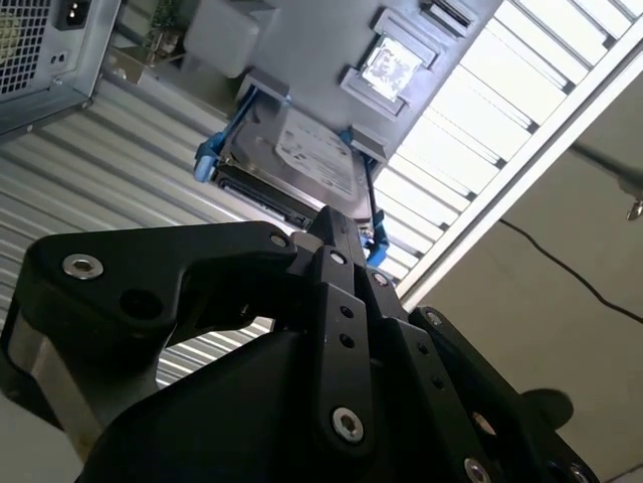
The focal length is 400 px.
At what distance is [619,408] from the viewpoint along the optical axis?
1.800 meters

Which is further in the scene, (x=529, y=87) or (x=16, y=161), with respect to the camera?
(x=16, y=161)

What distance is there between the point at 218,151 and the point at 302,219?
5.9cm

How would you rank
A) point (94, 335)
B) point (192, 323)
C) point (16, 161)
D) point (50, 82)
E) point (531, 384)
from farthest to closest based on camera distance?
point (531, 384)
point (16, 161)
point (50, 82)
point (192, 323)
point (94, 335)

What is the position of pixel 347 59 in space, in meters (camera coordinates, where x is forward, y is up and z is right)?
(0.312, 0.142, 0.021)

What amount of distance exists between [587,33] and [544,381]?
1.776 m

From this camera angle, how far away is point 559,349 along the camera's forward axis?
1607mm

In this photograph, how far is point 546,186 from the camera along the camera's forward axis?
1.219 m

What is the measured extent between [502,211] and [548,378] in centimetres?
165.9

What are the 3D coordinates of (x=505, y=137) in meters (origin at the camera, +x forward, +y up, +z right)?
(0.352, 0.092, 0.165)

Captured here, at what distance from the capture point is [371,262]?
226 millimetres

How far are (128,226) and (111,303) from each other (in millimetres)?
373

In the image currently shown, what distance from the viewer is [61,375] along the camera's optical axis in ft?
0.217

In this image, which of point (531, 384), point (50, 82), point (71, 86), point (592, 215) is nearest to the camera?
point (50, 82)

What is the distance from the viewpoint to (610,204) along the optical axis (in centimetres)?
124.9

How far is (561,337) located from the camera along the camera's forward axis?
5.147ft

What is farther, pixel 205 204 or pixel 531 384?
pixel 531 384

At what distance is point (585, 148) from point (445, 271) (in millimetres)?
340

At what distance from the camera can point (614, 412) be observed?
1.814 metres

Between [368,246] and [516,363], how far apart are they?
1707mm

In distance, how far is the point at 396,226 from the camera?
0.401 metres

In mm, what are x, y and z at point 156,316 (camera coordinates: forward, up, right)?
(70, -13, -29)
